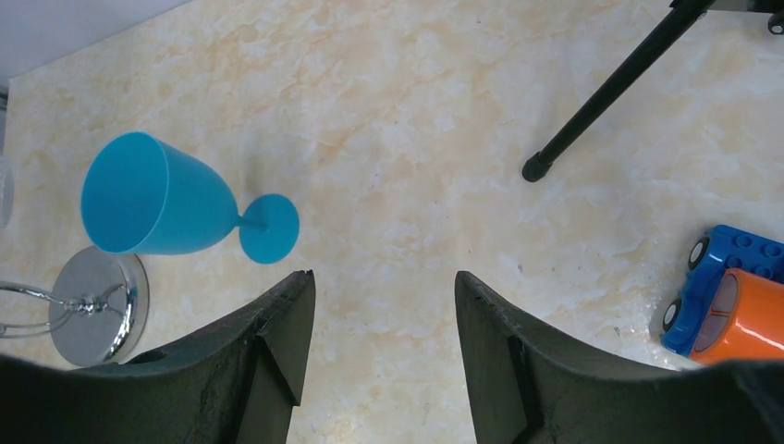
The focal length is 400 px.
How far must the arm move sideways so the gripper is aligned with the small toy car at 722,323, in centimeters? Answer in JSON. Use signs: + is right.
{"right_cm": 19.5}
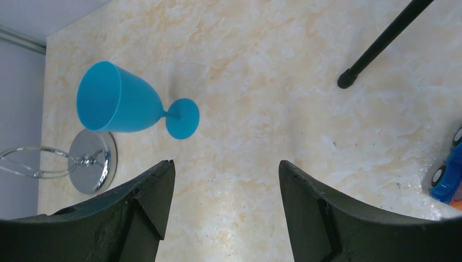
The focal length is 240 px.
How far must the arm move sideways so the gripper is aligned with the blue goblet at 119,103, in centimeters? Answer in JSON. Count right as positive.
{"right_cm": -11.9}
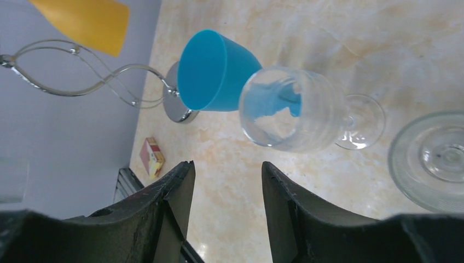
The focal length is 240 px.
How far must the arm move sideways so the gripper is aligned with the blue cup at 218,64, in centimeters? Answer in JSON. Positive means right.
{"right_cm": -1.3}
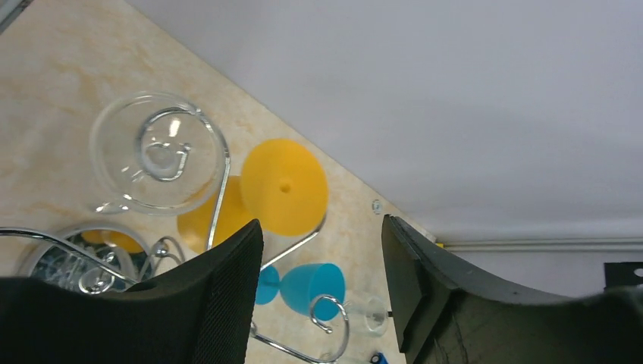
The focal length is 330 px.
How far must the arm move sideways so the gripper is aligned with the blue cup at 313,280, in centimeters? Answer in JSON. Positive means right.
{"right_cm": -2.0}
